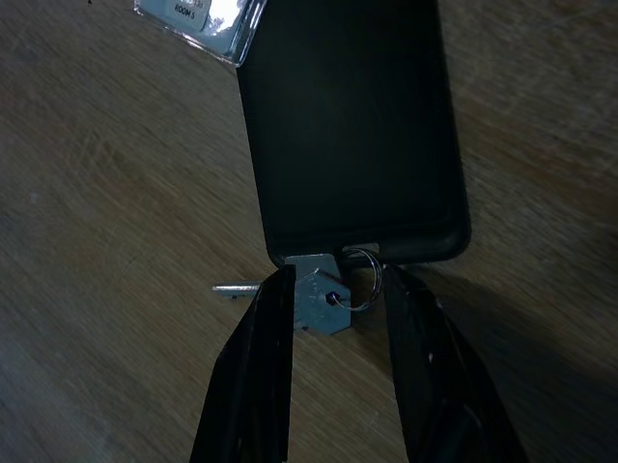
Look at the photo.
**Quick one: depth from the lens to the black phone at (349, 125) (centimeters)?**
10.6 centimeters

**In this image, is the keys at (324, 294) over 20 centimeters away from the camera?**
no

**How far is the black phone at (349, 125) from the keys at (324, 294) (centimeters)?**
4.9 centimeters

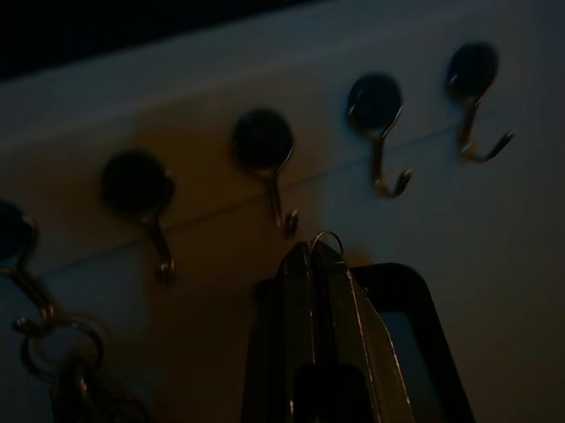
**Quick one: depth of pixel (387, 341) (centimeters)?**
7.0 centimeters

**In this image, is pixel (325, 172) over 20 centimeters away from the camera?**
no

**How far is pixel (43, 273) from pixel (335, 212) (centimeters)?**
9.0 centimeters

